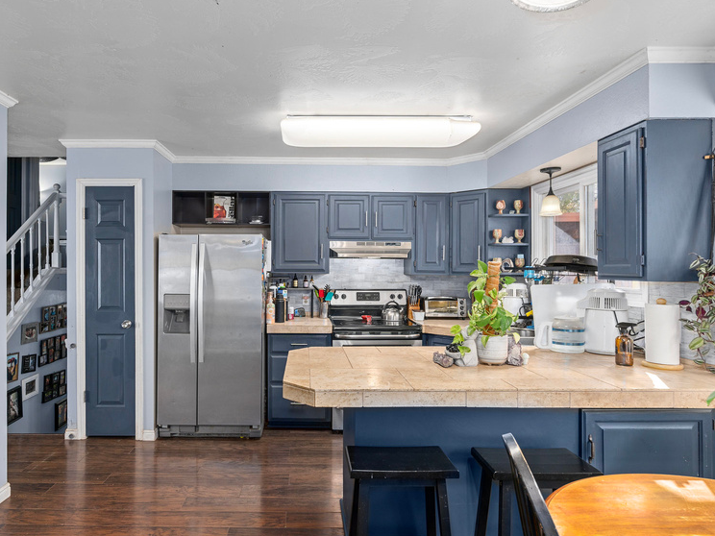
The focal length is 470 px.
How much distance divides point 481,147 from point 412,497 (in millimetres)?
3101

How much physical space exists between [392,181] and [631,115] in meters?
2.20

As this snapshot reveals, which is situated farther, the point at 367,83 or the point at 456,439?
the point at 367,83

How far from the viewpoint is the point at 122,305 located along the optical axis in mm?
3694

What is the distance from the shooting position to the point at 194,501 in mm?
2722

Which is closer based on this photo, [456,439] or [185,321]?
[456,439]

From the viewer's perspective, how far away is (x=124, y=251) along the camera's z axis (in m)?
3.71

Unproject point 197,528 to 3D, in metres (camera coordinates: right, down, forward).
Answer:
(-0.86, 1.40, 2.45)

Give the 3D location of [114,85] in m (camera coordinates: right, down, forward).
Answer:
(-1.40, -1.05, 2.58)

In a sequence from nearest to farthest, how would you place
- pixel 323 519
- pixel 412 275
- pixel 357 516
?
pixel 357 516 < pixel 323 519 < pixel 412 275

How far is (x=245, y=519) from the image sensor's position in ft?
8.43

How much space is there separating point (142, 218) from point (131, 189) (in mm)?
257

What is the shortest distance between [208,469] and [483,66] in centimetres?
306

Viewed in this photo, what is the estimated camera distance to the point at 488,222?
4.53 meters

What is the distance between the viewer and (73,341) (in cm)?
363

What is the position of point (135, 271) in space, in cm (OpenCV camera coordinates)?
(-183, 3, 370)

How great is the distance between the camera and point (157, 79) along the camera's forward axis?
2.52 meters

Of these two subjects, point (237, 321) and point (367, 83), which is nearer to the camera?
point (367, 83)

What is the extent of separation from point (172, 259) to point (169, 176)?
0.93m

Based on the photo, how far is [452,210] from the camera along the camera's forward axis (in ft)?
15.1

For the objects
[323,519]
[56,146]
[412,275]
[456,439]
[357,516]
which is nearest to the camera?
[357,516]

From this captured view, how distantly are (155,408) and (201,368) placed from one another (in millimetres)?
523

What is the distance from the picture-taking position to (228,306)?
379 centimetres
